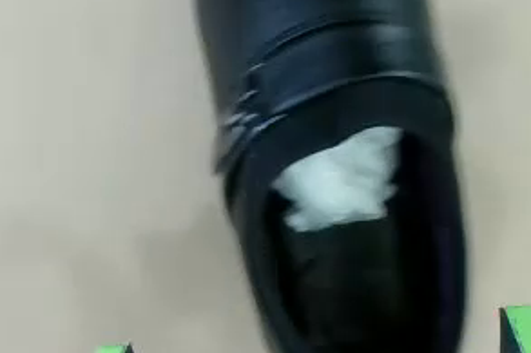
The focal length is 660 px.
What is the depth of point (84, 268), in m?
0.282
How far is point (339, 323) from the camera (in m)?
0.220
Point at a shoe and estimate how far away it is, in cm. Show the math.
Pixel: (334, 147)
Endpoints: (215, 97), (440, 70)
Size in the image = √((440 − 215)² + (97 − 70)²) = 227 px
Real size ≈ 7.8 cm
Depth = focal length × real size ÷ size in the image = 660 × 7.8 ÷ 227 = 22.7 cm
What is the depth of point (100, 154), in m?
0.276
